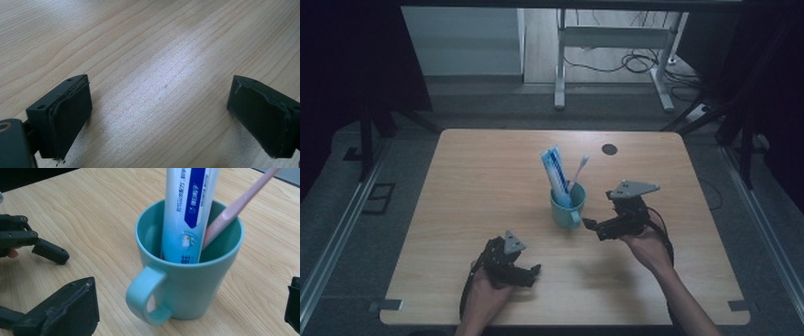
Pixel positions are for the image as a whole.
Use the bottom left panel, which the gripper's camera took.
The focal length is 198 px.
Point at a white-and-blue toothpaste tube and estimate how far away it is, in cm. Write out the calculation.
Pixel: (186, 209)
Opposite edges: (163, 210), (208, 214)
Span in pixels = sqrt((208 - 163)^2 + (214 - 210)^2) = 45 px
Actual span: about 3.7 cm
Distance from the camera = focal length * actual span / span in pixels = 198 * 3.7 / 45 = 16.3 cm
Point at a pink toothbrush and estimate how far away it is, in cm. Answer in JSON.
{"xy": [235, 201], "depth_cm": 15.5}
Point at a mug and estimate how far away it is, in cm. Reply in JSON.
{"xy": [188, 265], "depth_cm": 13.1}
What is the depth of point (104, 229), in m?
0.31
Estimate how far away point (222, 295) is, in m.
0.23
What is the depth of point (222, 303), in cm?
22.7
